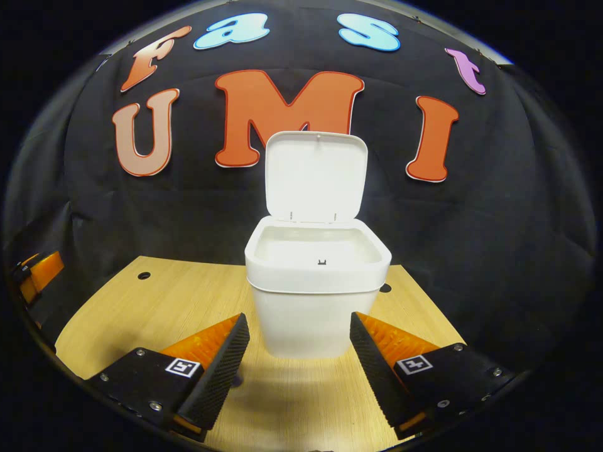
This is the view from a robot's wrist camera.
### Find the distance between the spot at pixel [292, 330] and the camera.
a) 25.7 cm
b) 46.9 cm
a)

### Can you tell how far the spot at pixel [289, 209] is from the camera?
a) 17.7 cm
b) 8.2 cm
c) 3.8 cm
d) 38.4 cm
d)

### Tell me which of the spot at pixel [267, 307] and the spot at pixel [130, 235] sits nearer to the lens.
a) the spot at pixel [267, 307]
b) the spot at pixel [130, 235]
a)

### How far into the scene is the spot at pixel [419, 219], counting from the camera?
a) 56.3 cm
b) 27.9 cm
a)

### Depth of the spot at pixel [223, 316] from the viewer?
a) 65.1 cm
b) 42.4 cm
b)

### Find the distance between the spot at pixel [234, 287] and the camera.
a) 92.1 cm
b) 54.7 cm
b)

